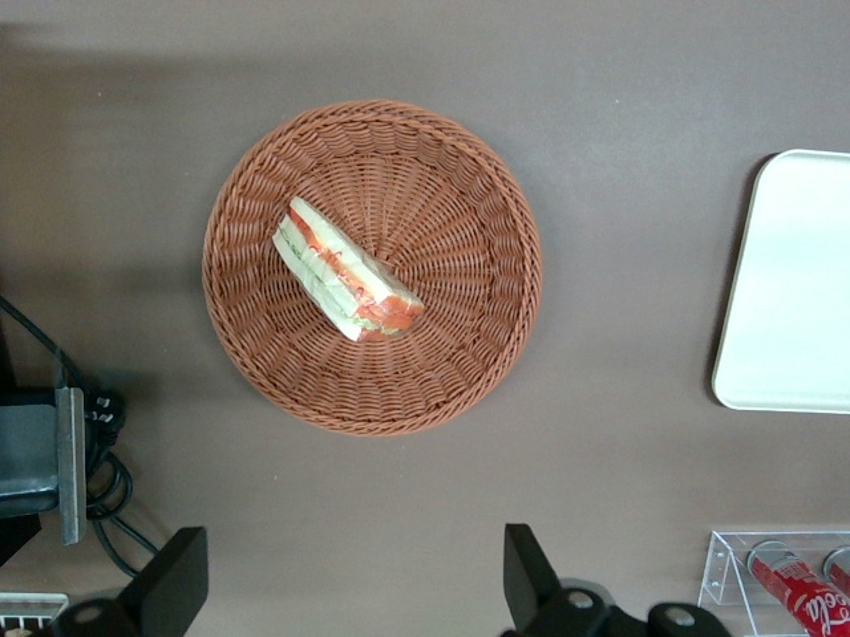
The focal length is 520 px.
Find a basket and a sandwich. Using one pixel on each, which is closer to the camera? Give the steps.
Basket: pixel (465, 345), depth ≈ 51.4 cm
Sandwich: pixel (343, 270), depth ≈ 39.7 cm
Compare the depths: 39.7 < 51.4
Closer to the camera: sandwich
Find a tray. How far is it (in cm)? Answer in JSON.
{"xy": [797, 291], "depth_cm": 52.6}
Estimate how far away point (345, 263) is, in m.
0.399
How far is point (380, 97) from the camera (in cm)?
46.3
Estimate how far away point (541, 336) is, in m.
0.524
